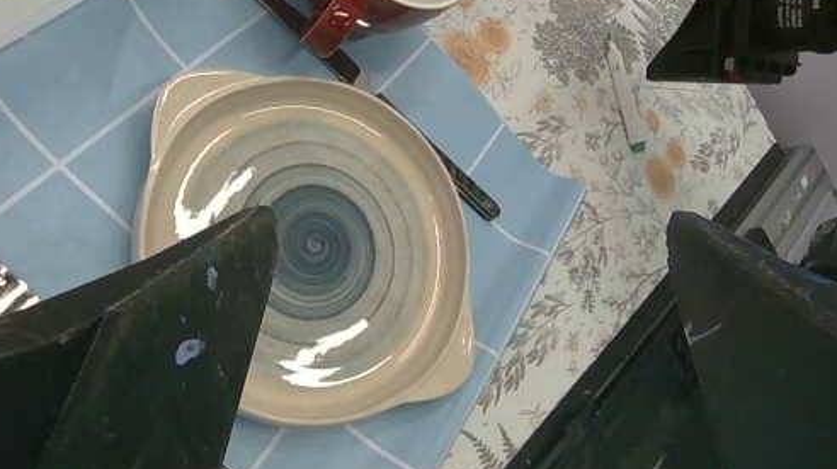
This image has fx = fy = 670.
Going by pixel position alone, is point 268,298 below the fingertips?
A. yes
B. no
A
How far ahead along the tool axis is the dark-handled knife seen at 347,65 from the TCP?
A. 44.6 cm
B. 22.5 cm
B
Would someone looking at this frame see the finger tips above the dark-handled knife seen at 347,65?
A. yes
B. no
B
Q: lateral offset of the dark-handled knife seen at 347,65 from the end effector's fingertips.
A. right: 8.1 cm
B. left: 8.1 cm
B
